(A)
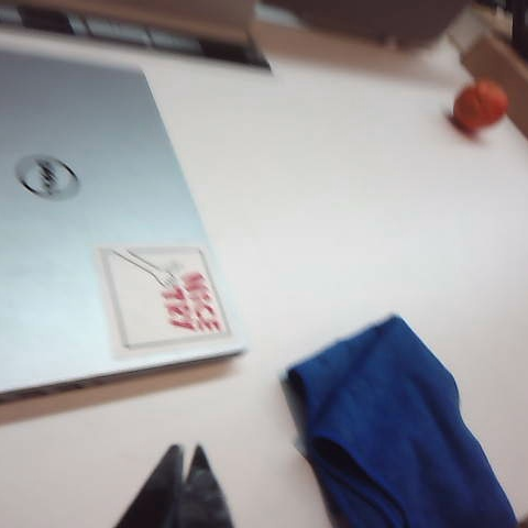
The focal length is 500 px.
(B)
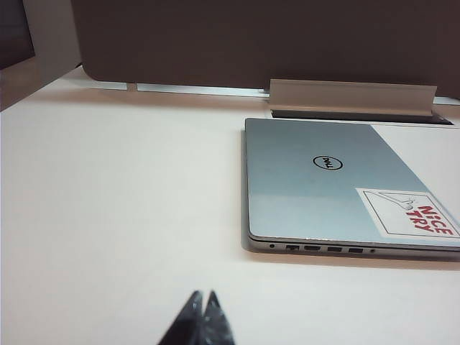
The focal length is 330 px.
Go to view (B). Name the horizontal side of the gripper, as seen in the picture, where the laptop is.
Right
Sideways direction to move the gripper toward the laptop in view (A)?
Left
